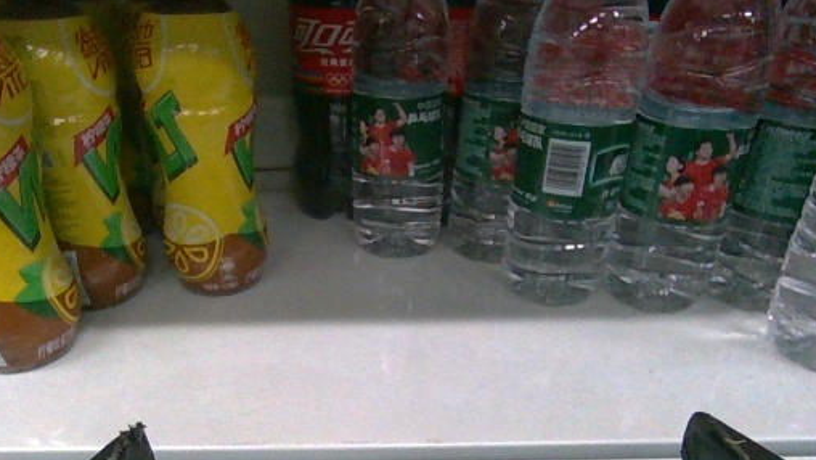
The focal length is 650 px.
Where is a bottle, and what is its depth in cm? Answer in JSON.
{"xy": [714, 42], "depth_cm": 32.3}
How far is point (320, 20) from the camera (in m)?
0.44
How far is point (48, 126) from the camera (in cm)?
33.7
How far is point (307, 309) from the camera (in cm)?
40.8
